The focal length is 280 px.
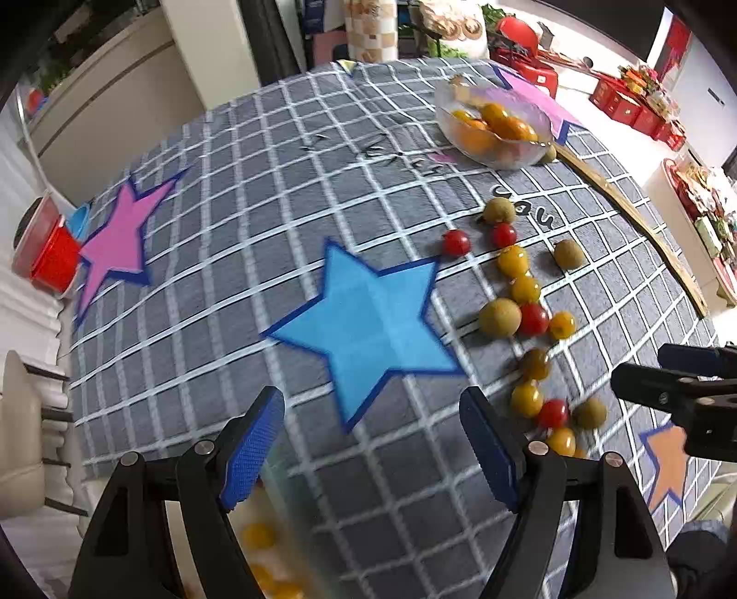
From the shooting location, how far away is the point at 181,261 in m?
0.21

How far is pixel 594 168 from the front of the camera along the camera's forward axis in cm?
23.8

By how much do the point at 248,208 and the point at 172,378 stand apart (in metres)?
0.16

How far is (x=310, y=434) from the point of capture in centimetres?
16.2

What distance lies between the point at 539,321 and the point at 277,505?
0.21 meters

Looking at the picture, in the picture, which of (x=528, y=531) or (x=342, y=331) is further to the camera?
(x=342, y=331)

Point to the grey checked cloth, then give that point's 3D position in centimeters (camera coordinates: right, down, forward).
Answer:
(286, 194), at (-7.5, -10.5, 22.6)

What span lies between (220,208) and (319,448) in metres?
0.22

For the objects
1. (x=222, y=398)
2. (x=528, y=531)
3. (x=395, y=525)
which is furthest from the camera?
(x=222, y=398)

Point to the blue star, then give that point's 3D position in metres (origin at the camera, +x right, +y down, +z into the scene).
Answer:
[369,318], at (-0.001, 0.003, 0.186)

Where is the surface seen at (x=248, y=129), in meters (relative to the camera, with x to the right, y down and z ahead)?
(-0.151, -0.226, 0.272)

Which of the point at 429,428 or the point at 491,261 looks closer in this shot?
the point at 429,428

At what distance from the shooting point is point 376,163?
0.764 feet

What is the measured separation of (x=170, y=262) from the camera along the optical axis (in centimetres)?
21.0

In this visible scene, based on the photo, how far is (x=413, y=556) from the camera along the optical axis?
131 mm

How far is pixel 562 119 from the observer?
265mm

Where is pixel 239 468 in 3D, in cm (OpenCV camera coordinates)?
(-3.8, 4.5, 6.8)

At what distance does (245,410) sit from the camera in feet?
0.55

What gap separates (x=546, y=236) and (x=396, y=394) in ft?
0.59

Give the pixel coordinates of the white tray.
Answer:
(272, 544)
